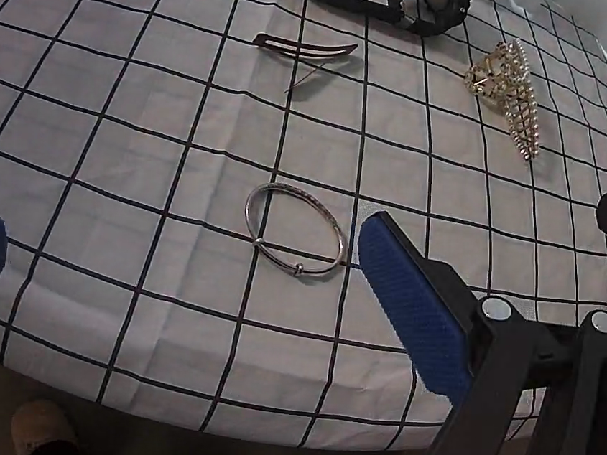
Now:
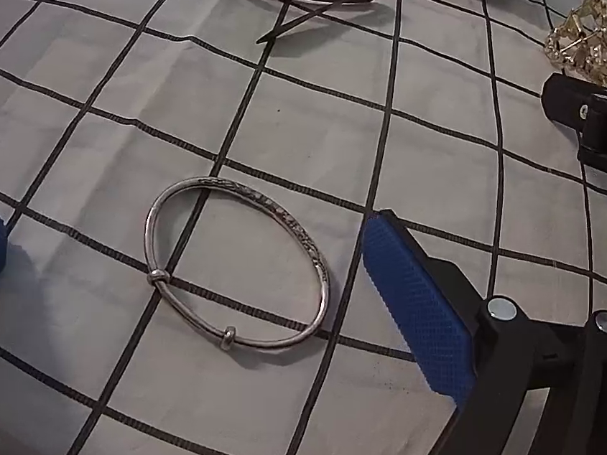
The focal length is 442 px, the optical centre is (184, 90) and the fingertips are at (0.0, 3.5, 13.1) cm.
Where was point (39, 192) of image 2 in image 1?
[173, 202]
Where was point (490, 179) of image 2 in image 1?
[426, 173]
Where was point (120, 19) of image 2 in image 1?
[193, 77]
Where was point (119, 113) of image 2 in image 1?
[212, 147]
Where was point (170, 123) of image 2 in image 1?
[244, 151]
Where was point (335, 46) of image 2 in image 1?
[328, 90]
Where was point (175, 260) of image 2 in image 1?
[262, 233]
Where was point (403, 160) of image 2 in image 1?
[373, 164]
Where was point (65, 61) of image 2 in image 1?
[164, 111]
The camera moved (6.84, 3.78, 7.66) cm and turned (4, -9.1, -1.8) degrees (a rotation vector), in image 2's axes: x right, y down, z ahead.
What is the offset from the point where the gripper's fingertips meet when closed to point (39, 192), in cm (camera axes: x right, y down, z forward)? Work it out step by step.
In image 1: (173, 202)
Lens distortion: small
With the camera's turn undone = (173, 202) rotated by (-4, 9.1, 1.8) degrees = (240, 237)
Disparity in x = 240 - 39 = 201 px
Pixels from centre = 240 - 184 = 56 px
Depth = (focal length · move right - pixels from centre · move ahead) / disparity = (442 · 6.84 - 56 · 7.66) / 201 = (3023.28 - 428.96) / 201 = 2594.32 / 201 = 12.9 cm
Right of the camera ≈ -4.5 cm
Down from the camera ≈ 3.2 cm
Offset = (right, down, depth) - fingertips = (-4.5, 3.2, 12.9) - (0.0, 3.5, 13.1) = (-4.5, -0.3, -0.2) cm
Between the fingers? maybe
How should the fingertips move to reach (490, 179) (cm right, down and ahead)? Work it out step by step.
In image 1: (426, 173)
Lens distortion: too large to triangulate
Depth by eye ≈ 12.2 cm
Right of the camera ≈ 10.5 cm
Down from the camera ≈ 3.0 cm
Offset = (right, down, depth) - fingertips = (10.5, 3.0, 12.2) - (0.0, 3.5, 13.1) = (10.5, -0.5, -0.9) cm
Between the fingers? no
